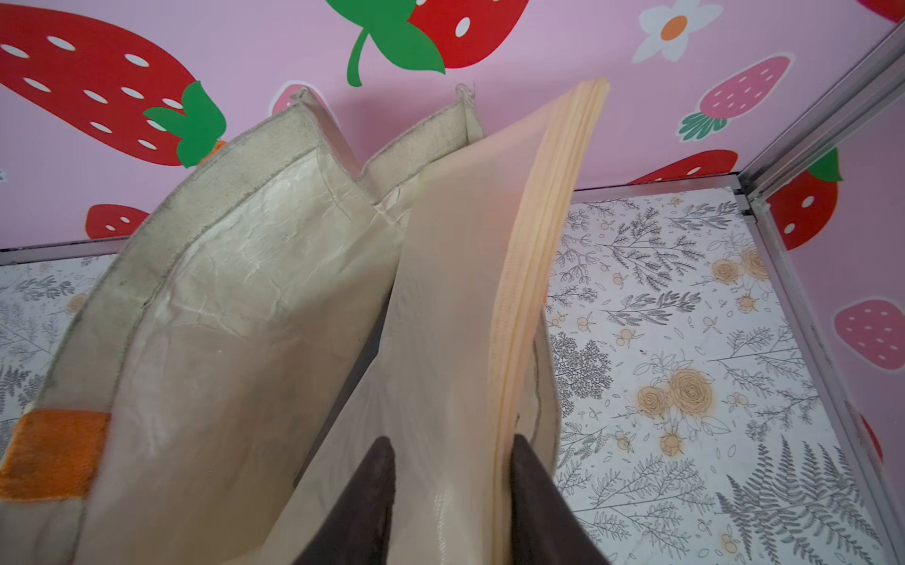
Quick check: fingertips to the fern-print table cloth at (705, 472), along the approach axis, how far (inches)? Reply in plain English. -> The approach-axis offset between the TCP and the fern-print table cloth at (705, 472) is 5.4 inches.
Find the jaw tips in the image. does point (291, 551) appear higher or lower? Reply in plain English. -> In the image, point (291, 551) appears lower than the jaw tips.
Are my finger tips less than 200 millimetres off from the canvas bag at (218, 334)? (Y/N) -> N.
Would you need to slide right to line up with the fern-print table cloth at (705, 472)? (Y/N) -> Y.
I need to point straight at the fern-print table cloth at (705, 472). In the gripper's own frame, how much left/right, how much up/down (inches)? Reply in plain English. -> The alignment correction needed for the fern-print table cloth at (705, 472) in the gripper's own frame is 9.9 inches to the right and 8.2 inches down.
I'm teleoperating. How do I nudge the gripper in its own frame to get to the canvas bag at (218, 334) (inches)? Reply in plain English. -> The fingertips will meet the canvas bag at (218, 334) after a gripper-frame move of 7.2 inches to the left, 2.4 inches down and 5.5 inches forward.
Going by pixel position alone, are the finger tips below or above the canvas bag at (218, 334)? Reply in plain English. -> The finger tips appear below the canvas bag at (218, 334) in the picture.
